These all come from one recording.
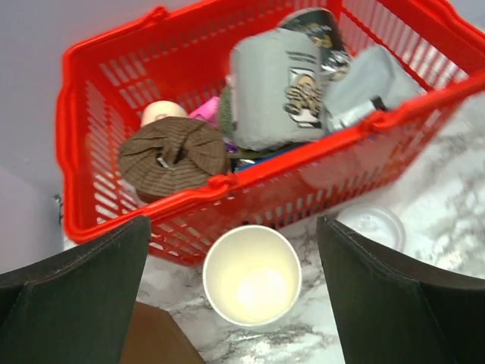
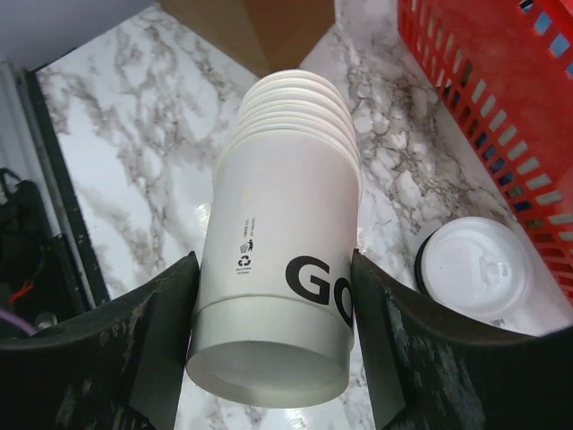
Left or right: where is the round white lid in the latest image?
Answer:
Right
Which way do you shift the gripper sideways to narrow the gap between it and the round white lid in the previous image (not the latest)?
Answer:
Right
